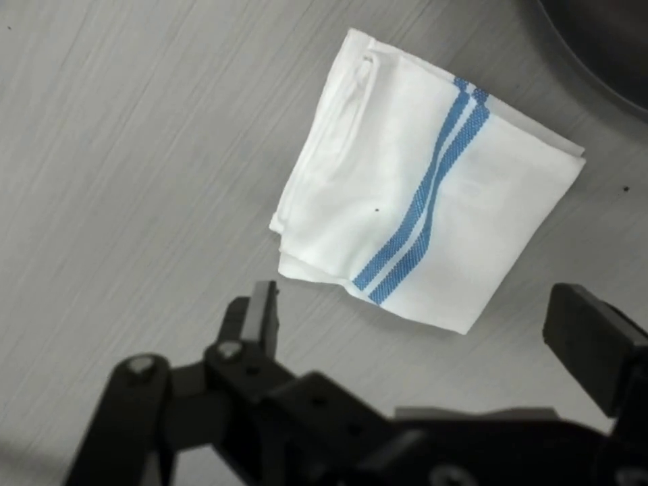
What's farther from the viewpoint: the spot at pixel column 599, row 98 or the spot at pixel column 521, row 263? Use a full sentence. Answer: The more distant is the spot at pixel column 521, row 263.
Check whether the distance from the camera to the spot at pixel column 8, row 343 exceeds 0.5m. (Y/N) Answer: N.
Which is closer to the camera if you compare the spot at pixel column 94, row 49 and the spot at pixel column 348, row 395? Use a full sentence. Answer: It looks like the spot at pixel column 348, row 395 is nearer.
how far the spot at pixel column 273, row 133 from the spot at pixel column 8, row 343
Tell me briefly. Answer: I'd say 0.274m.
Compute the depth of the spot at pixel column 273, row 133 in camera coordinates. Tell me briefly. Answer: Close to 0.307m.
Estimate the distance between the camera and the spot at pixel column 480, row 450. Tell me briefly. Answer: Around 0.088m.
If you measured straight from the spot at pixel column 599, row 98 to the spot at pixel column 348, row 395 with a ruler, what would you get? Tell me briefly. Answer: Around 0.287m.
